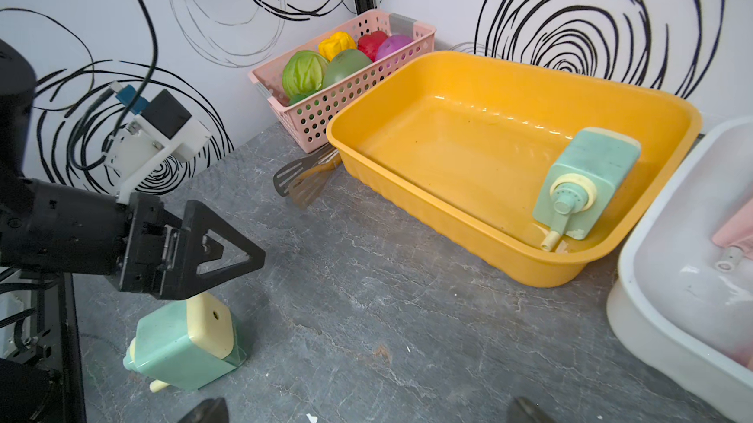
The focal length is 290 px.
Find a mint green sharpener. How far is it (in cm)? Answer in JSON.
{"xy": [185, 350], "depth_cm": 24.8}
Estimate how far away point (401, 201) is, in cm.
34.2
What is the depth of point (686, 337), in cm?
17.4
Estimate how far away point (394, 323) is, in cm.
29.6
